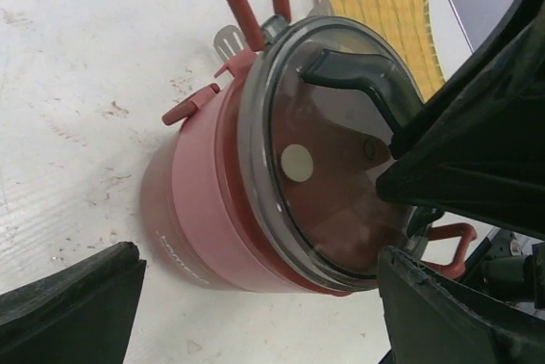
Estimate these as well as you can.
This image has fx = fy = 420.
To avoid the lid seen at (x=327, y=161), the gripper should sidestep left.
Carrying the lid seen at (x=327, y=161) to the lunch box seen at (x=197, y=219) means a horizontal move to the left in the frame.
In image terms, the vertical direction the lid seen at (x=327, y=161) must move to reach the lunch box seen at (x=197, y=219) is down.
